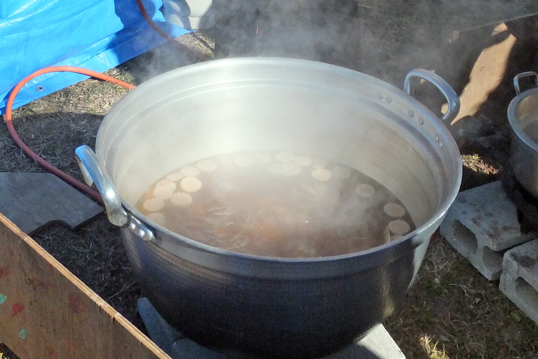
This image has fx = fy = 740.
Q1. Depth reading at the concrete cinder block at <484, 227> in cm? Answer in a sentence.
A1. The concrete cinder block at <484, 227> has a depth from the camera of 143 cm.

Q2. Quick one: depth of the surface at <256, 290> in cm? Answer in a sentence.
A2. From the lens, the surface at <256, 290> is about 97 cm away.

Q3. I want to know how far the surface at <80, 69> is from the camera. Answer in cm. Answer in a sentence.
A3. The distance between the lens and the surface at <80, 69> is 184 cm.

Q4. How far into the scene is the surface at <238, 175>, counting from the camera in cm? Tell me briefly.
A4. The depth of the surface at <238, 175> is 142 cm.

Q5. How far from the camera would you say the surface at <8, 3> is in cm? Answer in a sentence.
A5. The distance from the camera to the surface at <8, 3> comes out to 159 cm.

